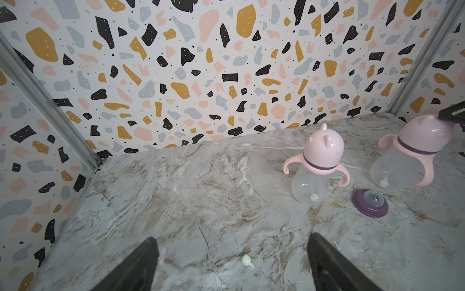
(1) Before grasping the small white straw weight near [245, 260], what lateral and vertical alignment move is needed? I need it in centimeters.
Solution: 3.0 cm right and 23.5 cm down
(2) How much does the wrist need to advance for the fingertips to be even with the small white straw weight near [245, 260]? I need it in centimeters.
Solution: 13.3 cm
